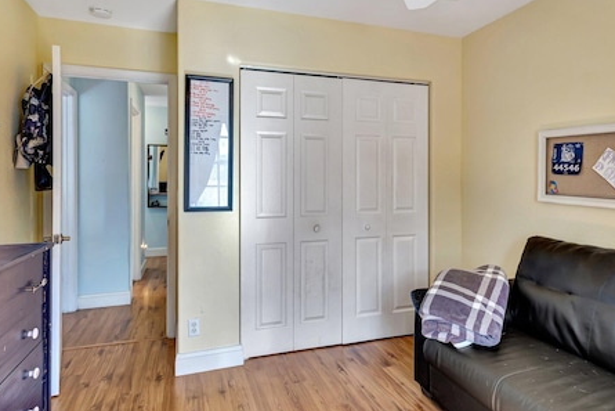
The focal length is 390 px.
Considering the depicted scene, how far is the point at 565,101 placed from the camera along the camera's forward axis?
2.21 m

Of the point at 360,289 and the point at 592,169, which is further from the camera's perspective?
the point at 360,289

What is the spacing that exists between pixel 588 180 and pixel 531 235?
55 centimetres

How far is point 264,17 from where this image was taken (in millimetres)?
2677

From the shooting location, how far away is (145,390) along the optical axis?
8.22 ft

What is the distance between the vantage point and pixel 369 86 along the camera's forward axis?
117 inches

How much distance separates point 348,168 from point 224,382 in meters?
1.68

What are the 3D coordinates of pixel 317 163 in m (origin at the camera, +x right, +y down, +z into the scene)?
(0.08, -0.32, 2.89)

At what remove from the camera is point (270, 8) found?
2.67 meters

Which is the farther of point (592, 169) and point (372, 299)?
point (372, 299)

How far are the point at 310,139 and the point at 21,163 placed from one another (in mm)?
1817

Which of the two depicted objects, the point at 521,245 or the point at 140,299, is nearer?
the point at 521,245

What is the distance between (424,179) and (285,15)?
1664 millimetres

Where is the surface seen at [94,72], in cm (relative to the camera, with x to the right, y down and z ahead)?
(-156, -99, 294)

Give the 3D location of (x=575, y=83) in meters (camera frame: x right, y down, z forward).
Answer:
(1.61, -0.73, 2.15)

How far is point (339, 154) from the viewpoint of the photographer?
9.62 ft

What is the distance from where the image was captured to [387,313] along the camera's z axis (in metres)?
3.14

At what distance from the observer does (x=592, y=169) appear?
2079 millimetres

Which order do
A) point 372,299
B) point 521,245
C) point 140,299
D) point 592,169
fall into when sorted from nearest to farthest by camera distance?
point 592,169, point 521,245, point 372,299, point 140,299

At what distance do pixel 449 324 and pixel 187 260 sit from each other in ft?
5.55

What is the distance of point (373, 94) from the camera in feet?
9.77

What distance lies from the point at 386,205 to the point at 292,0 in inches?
64.7

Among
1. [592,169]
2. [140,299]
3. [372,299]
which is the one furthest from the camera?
[140,299]
